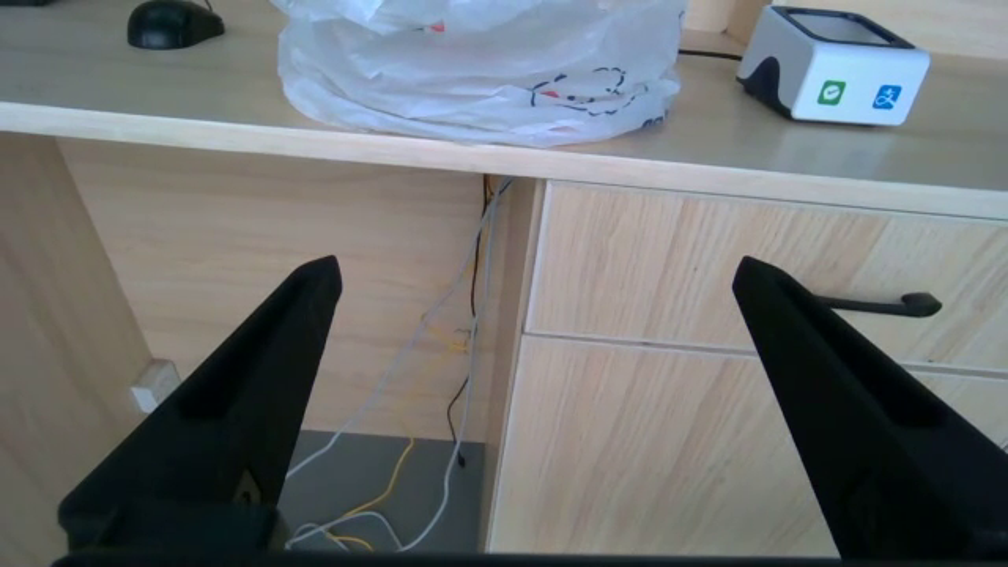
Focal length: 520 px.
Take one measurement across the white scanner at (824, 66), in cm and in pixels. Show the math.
Actual size ≈ 13.4 cm
Endpoints: (754, 37), (912, 103)
Size in pixels = √((912 − 754)² + (103 − 37)²) = 171 px
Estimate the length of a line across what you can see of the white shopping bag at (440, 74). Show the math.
Actual size ≈ 24.9 cm
Endpoints: (277, 74), (674, 74)
Size in pixels = 674 − 277 = 397 px
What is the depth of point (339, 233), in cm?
85.8
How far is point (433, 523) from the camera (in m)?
1.036
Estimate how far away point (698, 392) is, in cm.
43.2
